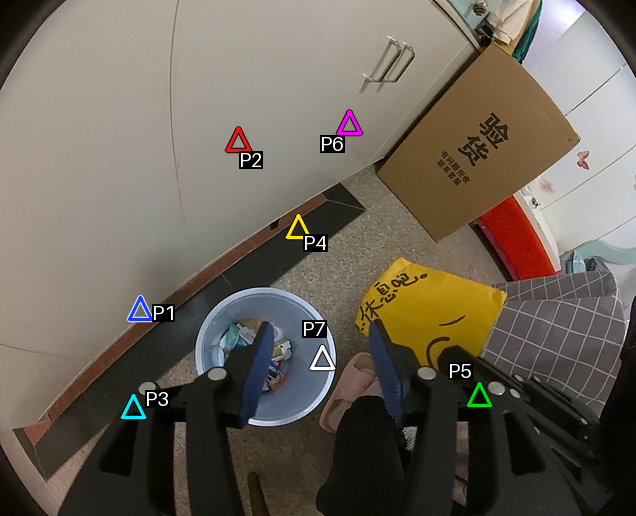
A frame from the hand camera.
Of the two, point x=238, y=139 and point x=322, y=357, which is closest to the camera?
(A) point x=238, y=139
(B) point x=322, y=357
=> A
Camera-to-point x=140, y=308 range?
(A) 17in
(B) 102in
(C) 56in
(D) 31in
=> A
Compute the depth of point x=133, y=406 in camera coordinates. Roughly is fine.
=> 2in.
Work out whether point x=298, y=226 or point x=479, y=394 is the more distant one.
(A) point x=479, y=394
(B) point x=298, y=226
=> B
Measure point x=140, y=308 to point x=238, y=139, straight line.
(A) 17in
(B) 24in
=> A
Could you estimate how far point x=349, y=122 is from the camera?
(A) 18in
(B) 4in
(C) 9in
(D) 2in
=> A
